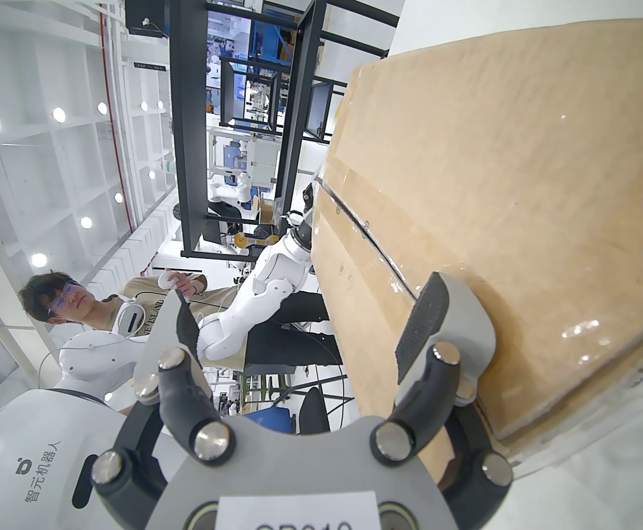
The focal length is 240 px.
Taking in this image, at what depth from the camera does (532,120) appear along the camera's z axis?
0.077 meters

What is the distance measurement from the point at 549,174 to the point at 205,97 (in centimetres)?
101.1

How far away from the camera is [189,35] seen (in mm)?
589

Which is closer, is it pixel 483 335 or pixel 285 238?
pixel 483 335

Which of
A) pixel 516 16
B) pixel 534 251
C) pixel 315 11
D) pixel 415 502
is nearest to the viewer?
pixel 415 502

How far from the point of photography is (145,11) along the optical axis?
2324 millimetres

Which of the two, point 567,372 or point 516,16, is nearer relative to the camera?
point 567,372

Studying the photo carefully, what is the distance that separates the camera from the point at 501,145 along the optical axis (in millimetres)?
88

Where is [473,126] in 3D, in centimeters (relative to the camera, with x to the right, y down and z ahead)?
(6.6, -5.7, 10.0)

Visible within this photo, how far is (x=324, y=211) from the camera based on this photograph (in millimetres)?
270

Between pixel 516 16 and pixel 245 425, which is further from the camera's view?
pixel 516 16

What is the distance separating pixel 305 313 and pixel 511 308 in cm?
94.8

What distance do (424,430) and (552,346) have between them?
0.148ft

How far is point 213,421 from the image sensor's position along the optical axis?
0.201 feet

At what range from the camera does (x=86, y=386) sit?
1.382ft

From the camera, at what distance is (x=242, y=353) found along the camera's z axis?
2.817ft

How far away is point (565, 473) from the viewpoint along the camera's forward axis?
17.7 cm

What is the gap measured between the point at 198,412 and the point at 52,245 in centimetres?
554.5

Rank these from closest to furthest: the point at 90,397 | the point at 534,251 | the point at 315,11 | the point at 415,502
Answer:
the point at 415,502 < the point at 534,251 < the point at 90,397 < the point at 315,11

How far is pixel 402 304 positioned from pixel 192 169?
32.37 inches

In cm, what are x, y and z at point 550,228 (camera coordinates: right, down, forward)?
(7.0, -1.0, 7.0)

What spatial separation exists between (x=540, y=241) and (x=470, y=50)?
0.095 metres

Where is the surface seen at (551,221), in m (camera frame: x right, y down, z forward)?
(0.071, -0.012, 0.070)
